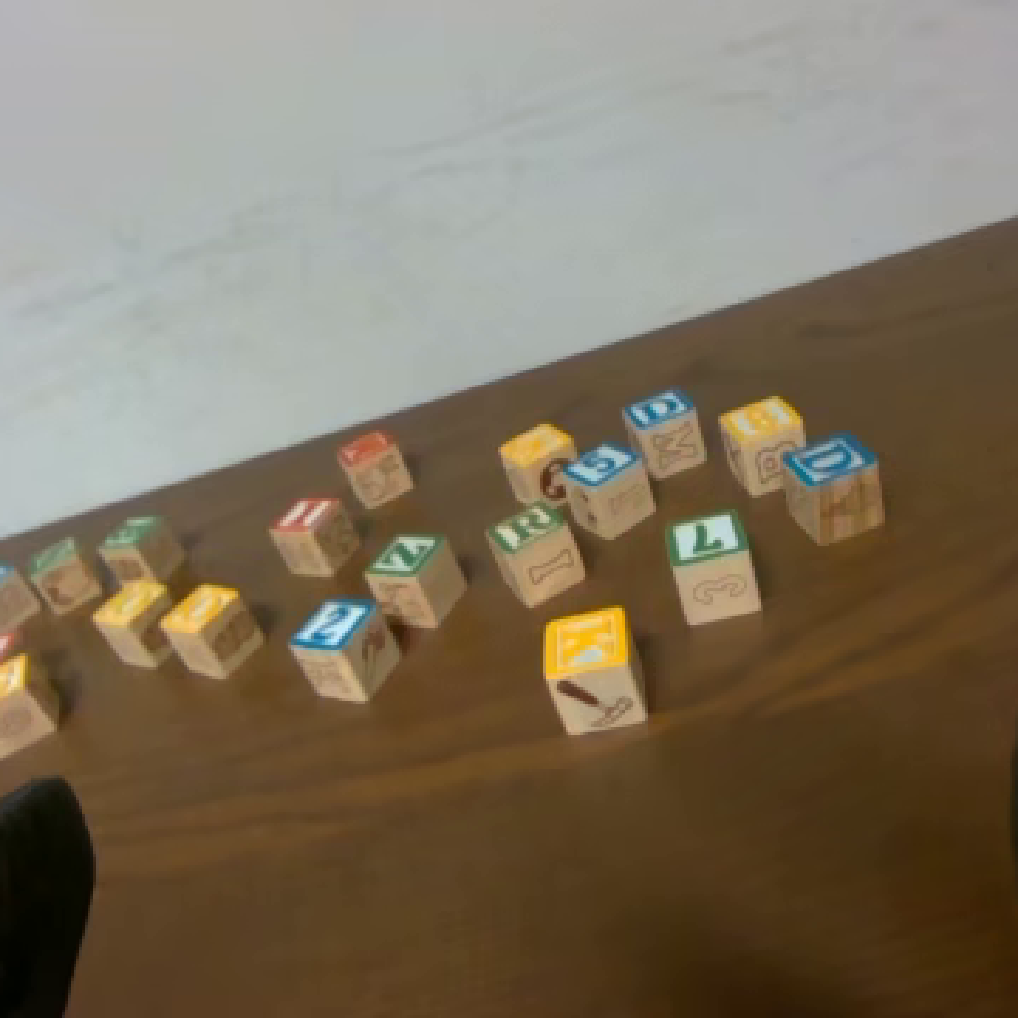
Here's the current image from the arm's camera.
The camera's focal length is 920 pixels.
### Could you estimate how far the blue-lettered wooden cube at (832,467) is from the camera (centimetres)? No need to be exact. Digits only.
37

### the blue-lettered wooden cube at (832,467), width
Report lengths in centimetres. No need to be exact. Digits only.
4

